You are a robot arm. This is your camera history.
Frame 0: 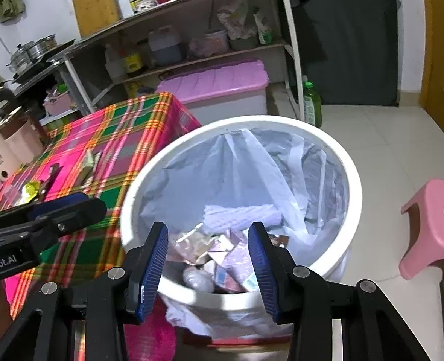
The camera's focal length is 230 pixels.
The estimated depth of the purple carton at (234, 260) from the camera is 21.9 cm.
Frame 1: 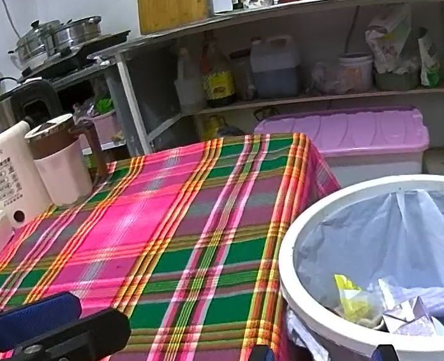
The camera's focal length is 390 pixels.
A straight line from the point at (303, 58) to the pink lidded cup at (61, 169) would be 103.0 cm long.
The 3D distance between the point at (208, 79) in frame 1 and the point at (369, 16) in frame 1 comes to 61.2 cm.
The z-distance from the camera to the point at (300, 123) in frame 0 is 26.8 cm.
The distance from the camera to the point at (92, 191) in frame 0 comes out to 28.3 cm.
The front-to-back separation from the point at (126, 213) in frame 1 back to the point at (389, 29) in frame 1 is 49.1 cm.
